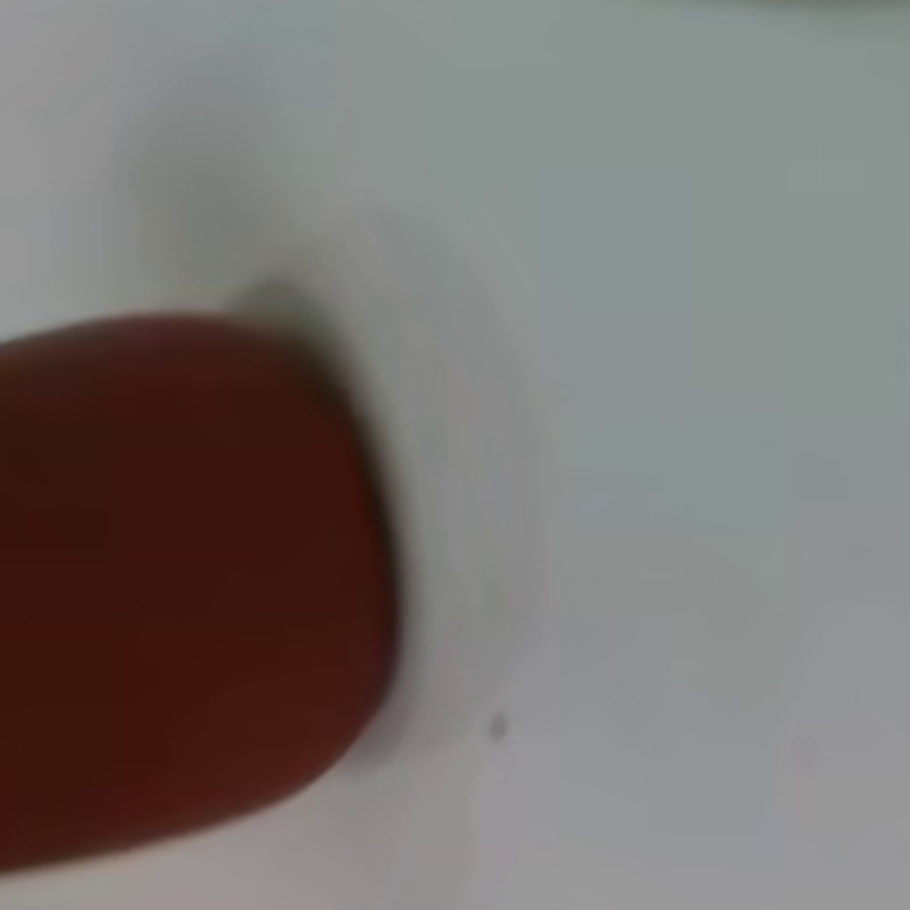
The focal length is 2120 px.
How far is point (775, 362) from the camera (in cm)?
27.6
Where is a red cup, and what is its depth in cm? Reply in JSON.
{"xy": [78, 575], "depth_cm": 33.3}
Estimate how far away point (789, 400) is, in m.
0.27
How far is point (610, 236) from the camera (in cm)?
30.3
